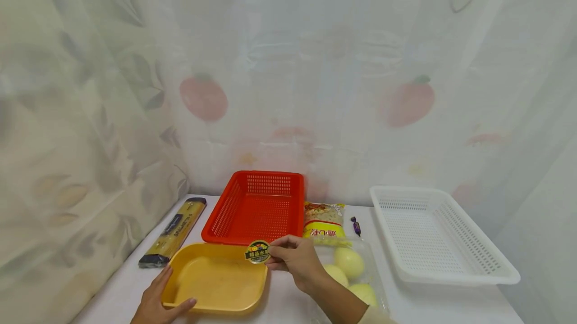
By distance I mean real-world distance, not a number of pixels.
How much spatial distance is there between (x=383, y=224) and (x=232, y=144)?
1.901ft

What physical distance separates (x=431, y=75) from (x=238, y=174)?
2.325ft

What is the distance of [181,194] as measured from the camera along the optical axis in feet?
2.75

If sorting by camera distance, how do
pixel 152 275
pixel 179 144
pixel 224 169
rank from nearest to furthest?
pixel 152 275, pixel 179 144, pixel 224 169

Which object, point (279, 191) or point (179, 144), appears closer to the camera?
point (179, 144)

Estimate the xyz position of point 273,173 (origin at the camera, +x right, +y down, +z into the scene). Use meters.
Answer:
(-0.080, 0.053, 0.831)

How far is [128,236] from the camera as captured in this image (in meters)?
0.61

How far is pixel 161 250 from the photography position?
0.60 metres

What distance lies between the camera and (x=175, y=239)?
0.64 metres

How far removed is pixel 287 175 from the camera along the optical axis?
82.9cm

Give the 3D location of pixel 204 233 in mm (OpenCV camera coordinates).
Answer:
(-238, 213, 562)

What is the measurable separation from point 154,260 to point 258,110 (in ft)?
1.86

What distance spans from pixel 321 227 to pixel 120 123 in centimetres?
64.0

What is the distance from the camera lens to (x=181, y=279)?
21.74 inches

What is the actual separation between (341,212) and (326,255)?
194 millimetres

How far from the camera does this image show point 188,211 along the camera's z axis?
747 mm

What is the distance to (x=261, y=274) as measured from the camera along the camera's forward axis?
575 mm

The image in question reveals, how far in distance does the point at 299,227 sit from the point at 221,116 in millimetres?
466

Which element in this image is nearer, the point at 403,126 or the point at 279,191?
the point at 403,126

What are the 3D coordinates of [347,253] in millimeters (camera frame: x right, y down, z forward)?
(142, 273, 567)

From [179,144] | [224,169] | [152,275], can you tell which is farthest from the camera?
[224,169]

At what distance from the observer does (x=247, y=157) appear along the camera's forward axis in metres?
0.81

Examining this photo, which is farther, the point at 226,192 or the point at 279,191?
the point at 279,191
